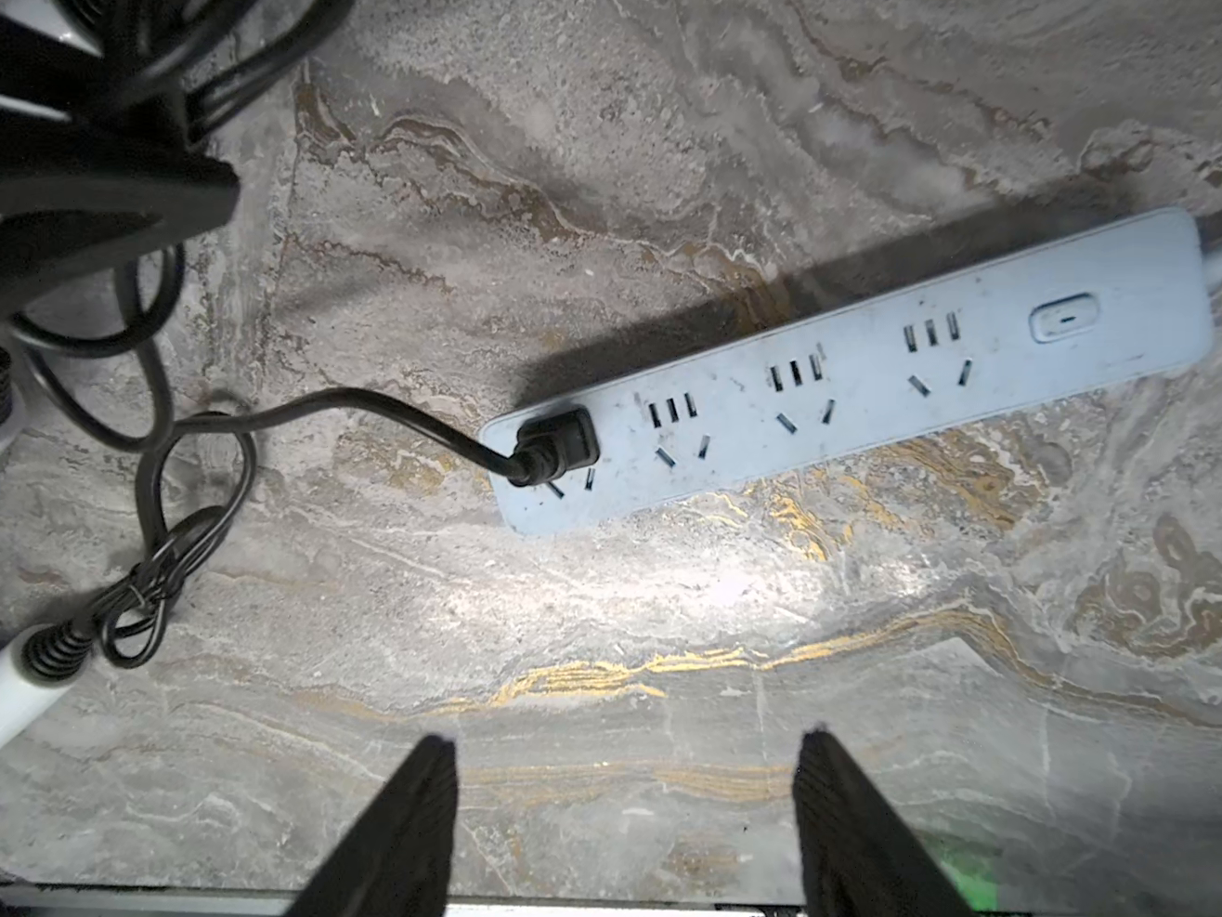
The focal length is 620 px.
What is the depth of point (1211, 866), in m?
0.233
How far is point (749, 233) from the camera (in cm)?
22.5
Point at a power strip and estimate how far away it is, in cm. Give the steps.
Pixel: (1082, 314)
Edge pixels: (831, 311), (870, 447)
Size in pixels = sqrt((870 - 831)**2 + (447 - 311)**2) = 141 px
Physical size ~ 4.3 cm
Depth = focal length * physical size / size in pixels = 620 * 4.3 / 141 = 18.9 cm
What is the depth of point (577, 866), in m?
0.282
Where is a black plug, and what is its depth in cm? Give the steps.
Pixel: (556, 441)
Edge pixels: (512, 460), (594, 436)
Size in pixels = sqrt((594 - 512)**2 + (460 - 436)**2) = 85 px
Physical size ~ 2.8 cm
Depth = focal length * physical size / size in pixels = 620 * 2.8 / 85 = 20.4 cm
